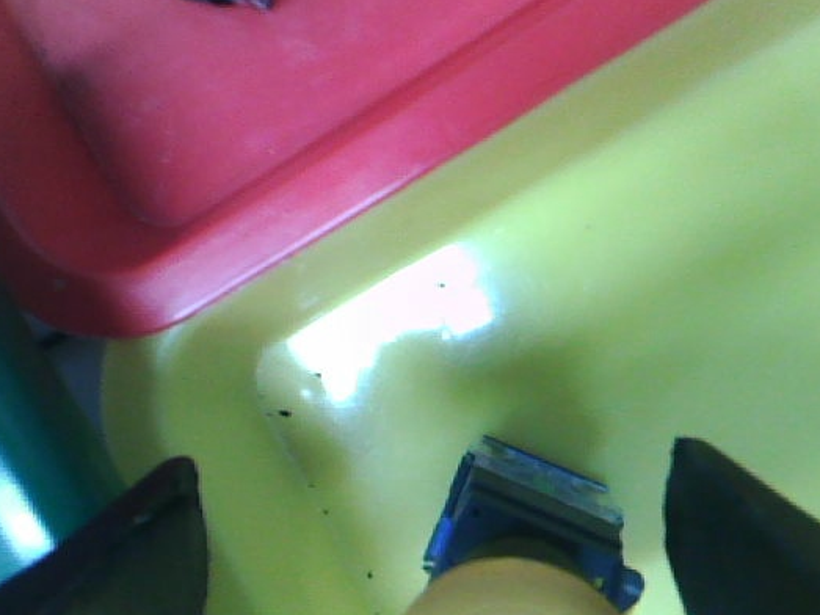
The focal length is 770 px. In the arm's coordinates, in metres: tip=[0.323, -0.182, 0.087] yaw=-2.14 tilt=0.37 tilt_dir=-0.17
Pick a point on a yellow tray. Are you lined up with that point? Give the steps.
Yellow tray: at (689, 250)
Spot straight below the gripper: (487, 428)
Offset right in the image ~ 0.046 m
Offset up in the image ~ 0.041 m
Image right, in the arm's axes = (cos(yaw), sin(yaw)) = (cos(-2.14), sin(-2.14)) = (-0.539, -0.842)
Image up, in the arm's axes = (-sin(yaw), cos(yaw)) = (0.842, -0.539)
Move = offset right * image right + offset up * image up = 0.046 * (-0.539, -0.842) + 0.041 * (0.842, -0.539) = (0.010, -0.061) m
New position = tip + move = (0.323, -0.182) + (0.010, -0.061) = (0.333, -0.243) m
Length of the move = sqrt(0.010**2 + (-0.061)**2) = 0.062 m
Lined up (within 0.02 m)? 0.062 >= 0.02, so no
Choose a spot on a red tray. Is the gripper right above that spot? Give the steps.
Red tray: at (148, 145)
Spot straight below the gripper: (487, 428)
Offset right in the image ~ -0.082 m
Offset up in the image ~ 0.070 m
Image right, in the arm's axes = (cos(yaw), sin(yaw)) = (cos(-2.14), sin(-2.14)) = (-0.539, -0.842)
Image up, in the arm's axes = (-sin(yaw), cos(yaw)) = (0.842, -0.539)
Move = offset right * image right + offset up * image up = -0.082 * (-0.539, -0.842) + 0.070 * (0.842, -0.539) = (0.103, 0.031) m
New position = tip + move = (0.323, -0.182) + (0.103, 0.031) = (0.426, -0.151) m
Length of the move = sqrt(0.103**2 + 0.031**2) = 0.108 m
Lined up (within 0.02 m)? 0.108 >= 0.02, so no
